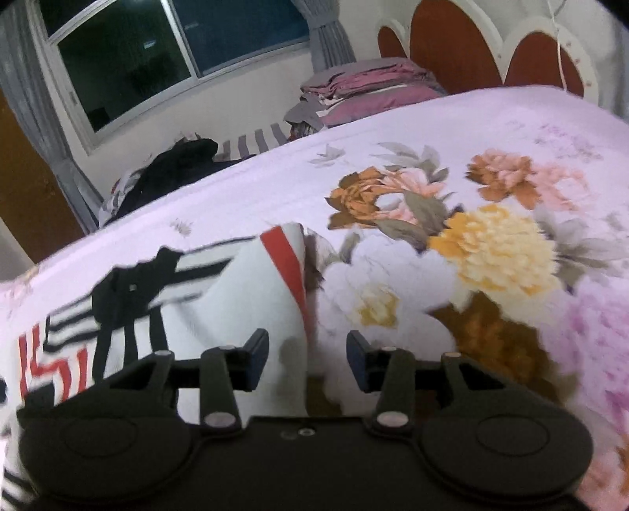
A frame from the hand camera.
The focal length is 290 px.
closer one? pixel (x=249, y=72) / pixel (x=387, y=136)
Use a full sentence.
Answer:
Looking at pixel (x=249, y=72) and pixel (x=387, y=136), the camera sits closer to pixel (x=387, y=136).
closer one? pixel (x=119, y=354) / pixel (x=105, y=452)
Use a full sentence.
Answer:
Looking at pixel (x=119, y=354) and pixel (x=105, y=452), the camera sits closer to pixel (x=105, y=452).
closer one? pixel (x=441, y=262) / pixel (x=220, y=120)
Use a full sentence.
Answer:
Looking at pixel (x=441, y=262) and pixel (x=220, y=120), the camera sits closer to pixel (x=441, y=262).
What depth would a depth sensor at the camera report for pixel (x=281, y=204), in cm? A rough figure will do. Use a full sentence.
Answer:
Pixel (x=281, y=204) has a depth from the camera of 35cm.
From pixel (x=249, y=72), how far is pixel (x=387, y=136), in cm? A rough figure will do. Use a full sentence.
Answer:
The 3D distance between pixel (x=249, y=72) and pixel (x=387, y=136) comes to 150cm.
